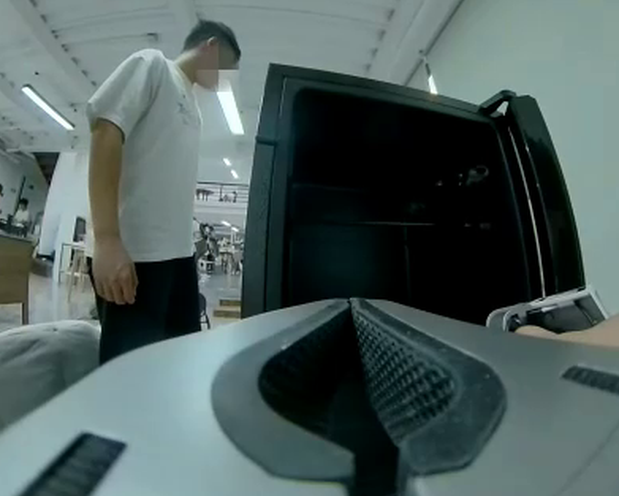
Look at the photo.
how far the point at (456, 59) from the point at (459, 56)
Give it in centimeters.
5 cm
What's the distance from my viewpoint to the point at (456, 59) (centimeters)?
139 cm
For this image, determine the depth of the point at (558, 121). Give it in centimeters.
72 cm
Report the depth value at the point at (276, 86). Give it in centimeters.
22 cm
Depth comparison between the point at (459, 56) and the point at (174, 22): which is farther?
the point at (174, 22)
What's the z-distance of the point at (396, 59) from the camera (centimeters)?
199 cm
